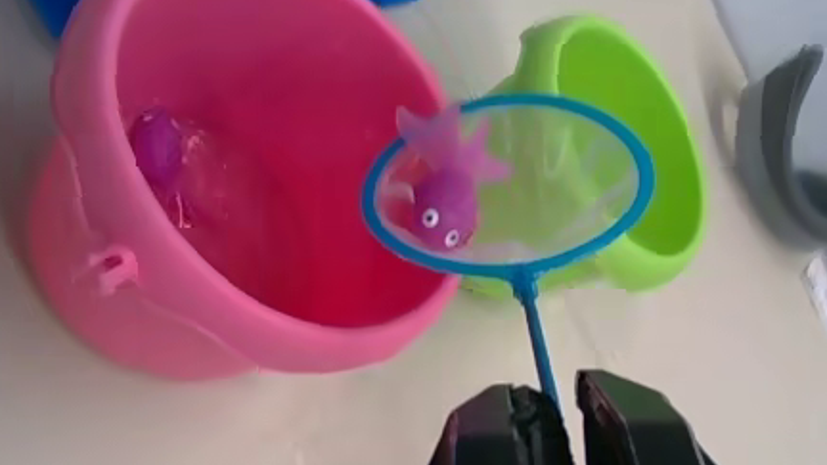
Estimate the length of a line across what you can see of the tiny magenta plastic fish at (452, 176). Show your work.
True size ~ 2.4 cm
Opposite edges: (418, 180), (509, 170)
Size in pixels = sqrt((509 - 418)**2 + (180 - 170)**2) = 92 px
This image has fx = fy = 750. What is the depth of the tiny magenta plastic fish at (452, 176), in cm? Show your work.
Depth = focal length * true size / size in pixels = 750 * 2.4 / 92 = 19.6 cm
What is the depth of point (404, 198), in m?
0.190
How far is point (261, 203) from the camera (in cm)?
25.4
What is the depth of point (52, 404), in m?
0.211
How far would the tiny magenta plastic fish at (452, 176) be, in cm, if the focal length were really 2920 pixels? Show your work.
Depth = focal length * true size / size in pixels = 2920 * 2.4 / 92 = 76.2 cm
